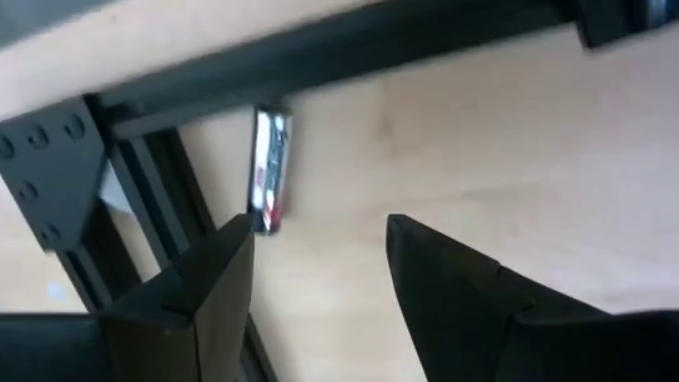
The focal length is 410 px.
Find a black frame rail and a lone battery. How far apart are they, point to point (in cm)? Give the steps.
Black frame rail: at (356, 39), depth: about 11.0 cm
Lone battery: at (270, 170), depth: about 14.4 cm
Offset in the image plane: about 4.4 cm
Depth offset = 14.4 - 11.0 = 3.4 cm
Total distance = sqrt(offset in the image plane^2 + depth offset^2) = sqrt(4.4^2 + 3.4^2) = 5.6 cm
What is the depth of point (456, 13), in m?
0.101
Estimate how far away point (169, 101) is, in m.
0.133
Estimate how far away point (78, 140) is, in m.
0.139
